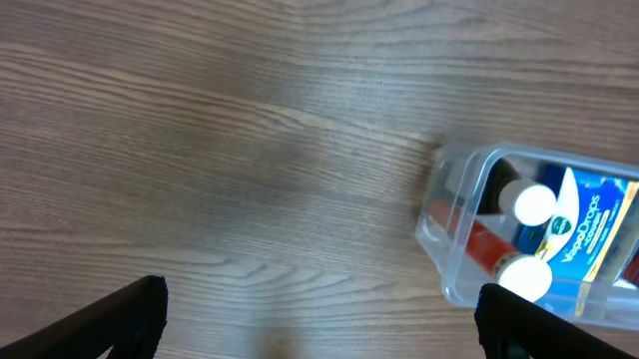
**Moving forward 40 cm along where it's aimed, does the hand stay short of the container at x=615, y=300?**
no

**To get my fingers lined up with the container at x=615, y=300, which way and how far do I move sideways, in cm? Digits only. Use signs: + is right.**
31.3

